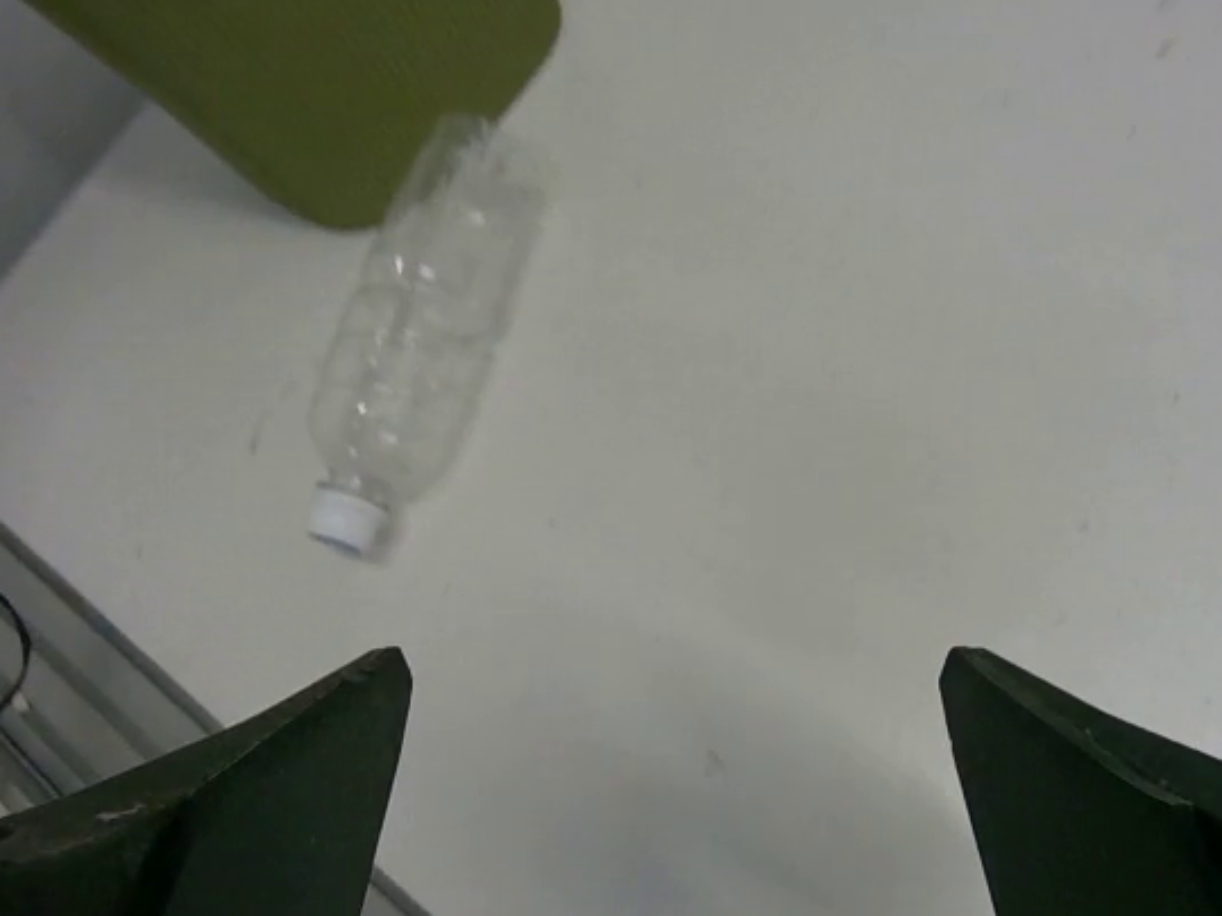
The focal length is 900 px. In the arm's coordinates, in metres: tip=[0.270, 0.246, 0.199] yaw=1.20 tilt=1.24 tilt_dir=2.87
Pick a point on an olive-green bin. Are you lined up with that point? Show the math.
Olive-green bin: at (314, 82)
Spot straight below the gripper: (831, 790)
Error right in the image ≈ -0.203 m
Error up in the image ≈ 0.314 m
Image right, in the arm's axes = (cos(yaw), sin(yaw)) = (cos(1.20), sin(1.20)) = (0.362, 0.932)
Image up, in the arm's axes = (-sin(yaw), cos(yaw)) = (-0.932, 0.362)
Move = error right × image right + error up × image up = -0.203 × (0.362, 0.932) + 0.314 × (-0.932, 0.362) = (-0.366, -0.076) m
Goal = tip + move = (0.270, 0.246) + (-0.366, -0.076) = (-0.096, 0.170) m
Distance to move = √((-0.366)² + (-0.076)²) = 0.374 m
Lined up (within 0.02 m)? 0.374 ≥ 0.02, so no
